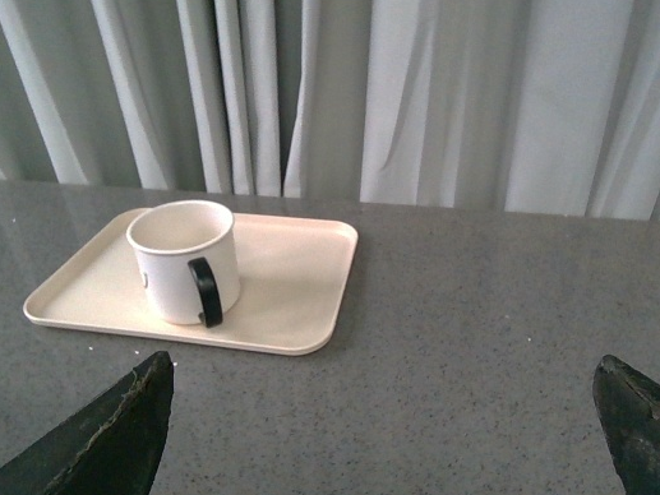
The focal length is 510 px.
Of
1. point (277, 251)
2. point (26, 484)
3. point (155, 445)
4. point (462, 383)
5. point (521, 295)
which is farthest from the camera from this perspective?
point (277, 251)

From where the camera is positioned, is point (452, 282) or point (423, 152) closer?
point (452, 282)

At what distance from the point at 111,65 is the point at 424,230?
1.449 ft

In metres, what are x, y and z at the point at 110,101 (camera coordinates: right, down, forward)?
(-0.301, -0.201, 0.705)

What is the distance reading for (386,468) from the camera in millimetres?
345

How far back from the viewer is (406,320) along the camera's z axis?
1.566ft

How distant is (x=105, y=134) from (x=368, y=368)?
1.781 ft

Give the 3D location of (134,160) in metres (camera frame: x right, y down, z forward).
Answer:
(-0.283, -0.127, 0.745)

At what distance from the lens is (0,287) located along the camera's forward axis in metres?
0.539

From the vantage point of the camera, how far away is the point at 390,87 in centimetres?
57.8

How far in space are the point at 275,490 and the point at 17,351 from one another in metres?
0.279

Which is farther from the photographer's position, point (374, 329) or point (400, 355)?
point (374, 329)

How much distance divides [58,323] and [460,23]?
50.1 cm

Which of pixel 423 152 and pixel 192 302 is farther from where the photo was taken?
pixel 423 152

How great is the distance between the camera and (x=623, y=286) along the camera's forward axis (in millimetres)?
517

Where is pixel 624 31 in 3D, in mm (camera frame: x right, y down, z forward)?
(292, -214, 494)

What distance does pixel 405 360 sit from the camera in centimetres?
43.3

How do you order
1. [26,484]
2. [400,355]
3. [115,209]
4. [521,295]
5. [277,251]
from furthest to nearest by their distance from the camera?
[115,209]
[277,251]
[521,295]
[400,355]
[26,484]

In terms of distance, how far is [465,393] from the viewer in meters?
0.399

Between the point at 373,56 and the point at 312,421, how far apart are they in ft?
1.307

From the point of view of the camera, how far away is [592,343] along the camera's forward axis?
0.444 metres

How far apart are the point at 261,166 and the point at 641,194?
18.76 inches

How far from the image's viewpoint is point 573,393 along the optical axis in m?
0.396
